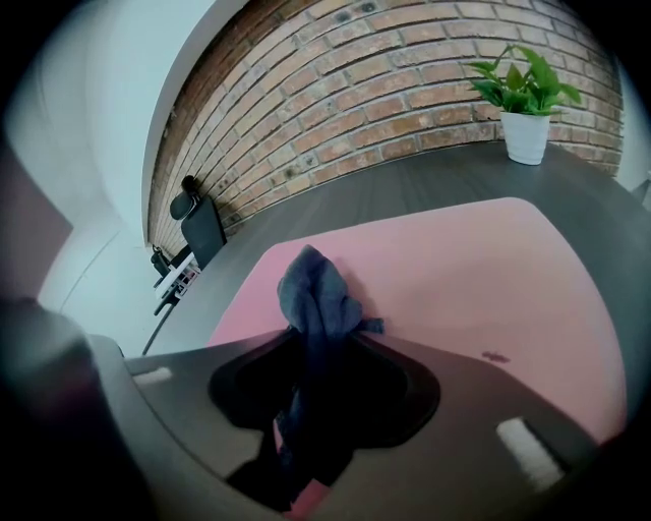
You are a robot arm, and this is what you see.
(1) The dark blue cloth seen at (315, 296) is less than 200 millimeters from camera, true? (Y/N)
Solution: Y
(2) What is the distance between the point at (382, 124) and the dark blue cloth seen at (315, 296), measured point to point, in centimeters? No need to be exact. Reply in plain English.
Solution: Going straight from the point at (382, 124) to the dark blue cloth seen at (315, 296) covers 48 centimeters.
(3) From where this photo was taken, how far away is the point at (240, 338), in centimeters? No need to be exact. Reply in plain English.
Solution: In this image, the depth of the point at (240, 338) is roughly 17 centimeters.
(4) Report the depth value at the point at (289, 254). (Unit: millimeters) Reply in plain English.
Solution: The point at (289, 254) sits 260 millimeters from the camera.
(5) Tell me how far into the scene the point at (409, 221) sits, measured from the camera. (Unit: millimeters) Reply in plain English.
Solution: The camera sees the point at (409, 221) at a depth of 183 millimeters.
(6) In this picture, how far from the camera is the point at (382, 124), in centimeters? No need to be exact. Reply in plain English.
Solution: Along the camera's viewing axis, the point at (382, 124) is 33 centimeters out.
